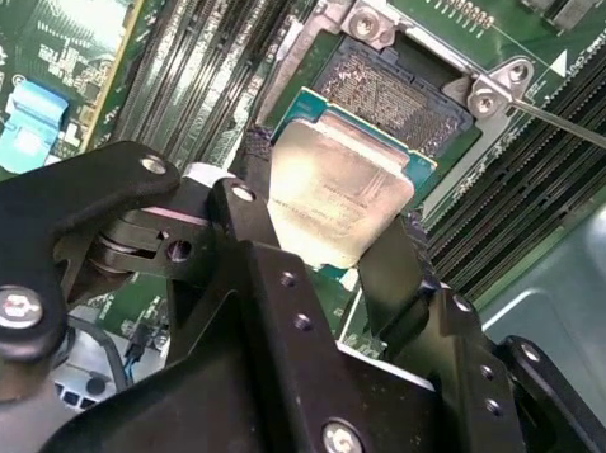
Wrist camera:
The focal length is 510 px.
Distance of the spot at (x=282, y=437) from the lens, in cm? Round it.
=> Approximately 6 centimeters.
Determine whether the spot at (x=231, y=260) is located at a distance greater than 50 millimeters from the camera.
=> Yes.
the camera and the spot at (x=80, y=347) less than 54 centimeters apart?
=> Yes.
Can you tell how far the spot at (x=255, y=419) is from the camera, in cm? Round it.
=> Approximately 7 centimeters.
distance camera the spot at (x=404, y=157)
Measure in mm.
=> Approximately 147 millimeters.
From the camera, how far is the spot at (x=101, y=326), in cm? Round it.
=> Approximately 23 centimeters.
